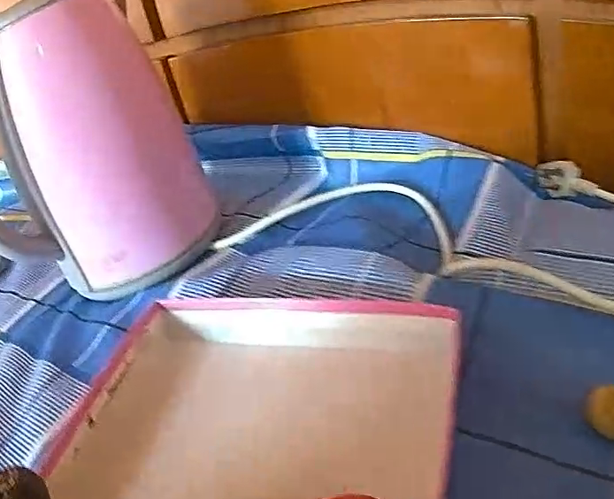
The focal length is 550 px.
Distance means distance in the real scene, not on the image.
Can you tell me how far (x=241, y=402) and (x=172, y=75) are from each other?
1.374 ft

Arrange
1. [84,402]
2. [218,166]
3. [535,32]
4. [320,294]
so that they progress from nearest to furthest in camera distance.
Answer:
[84,402]
[320,294]
[535,32]
[218,166]

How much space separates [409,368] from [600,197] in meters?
0.235

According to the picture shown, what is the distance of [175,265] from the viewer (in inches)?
16.29

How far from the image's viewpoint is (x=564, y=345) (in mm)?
263

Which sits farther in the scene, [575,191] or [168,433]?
[575,191]

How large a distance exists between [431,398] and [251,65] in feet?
1.266

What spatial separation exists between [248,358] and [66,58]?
24.2 cm

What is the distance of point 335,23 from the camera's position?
1.503 ft

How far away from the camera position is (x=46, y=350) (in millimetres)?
379

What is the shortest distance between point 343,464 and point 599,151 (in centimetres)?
33.0

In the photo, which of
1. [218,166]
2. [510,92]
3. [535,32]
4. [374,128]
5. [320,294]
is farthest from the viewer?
[218,166]

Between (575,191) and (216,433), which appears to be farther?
(575,191)

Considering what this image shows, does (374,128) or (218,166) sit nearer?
(374,128)

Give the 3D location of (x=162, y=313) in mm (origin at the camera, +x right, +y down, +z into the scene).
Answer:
(-91, 38, 333)

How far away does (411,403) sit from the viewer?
25.7 cm

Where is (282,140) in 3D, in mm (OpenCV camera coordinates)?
(-23, -105, 516)

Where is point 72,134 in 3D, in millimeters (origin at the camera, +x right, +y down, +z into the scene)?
(-163, -88, 354)

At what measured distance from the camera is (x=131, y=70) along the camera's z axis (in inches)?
14.58

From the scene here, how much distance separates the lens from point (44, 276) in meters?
0.496

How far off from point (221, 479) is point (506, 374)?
0.154 m

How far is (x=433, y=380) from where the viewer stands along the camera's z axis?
0.266 m

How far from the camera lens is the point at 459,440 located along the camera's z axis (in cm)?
23.7
